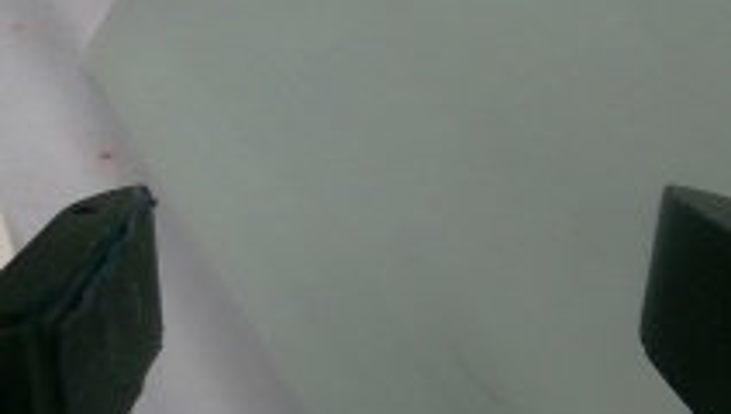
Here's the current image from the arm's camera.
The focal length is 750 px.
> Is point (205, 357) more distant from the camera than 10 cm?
Yes.
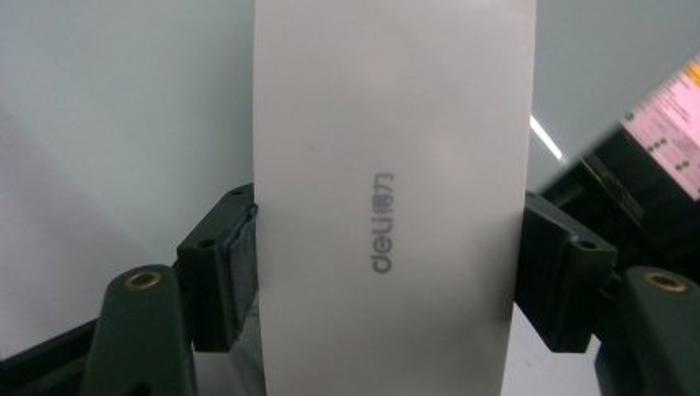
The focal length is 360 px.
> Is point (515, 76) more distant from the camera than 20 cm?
No.
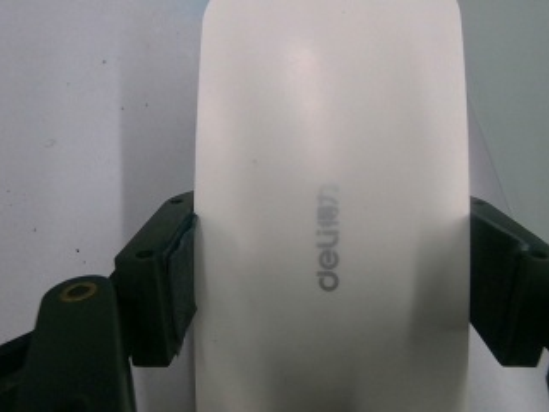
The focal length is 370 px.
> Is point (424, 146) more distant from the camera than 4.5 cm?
Yes.
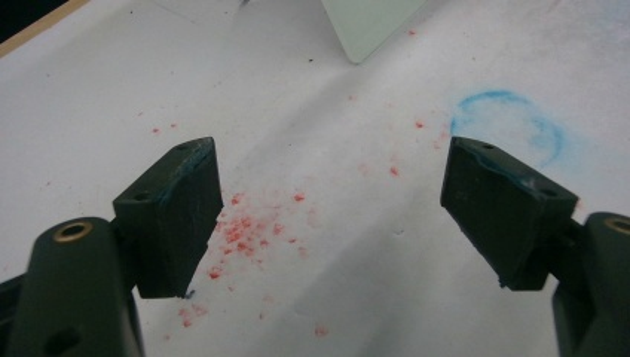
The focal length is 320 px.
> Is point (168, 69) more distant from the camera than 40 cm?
No.
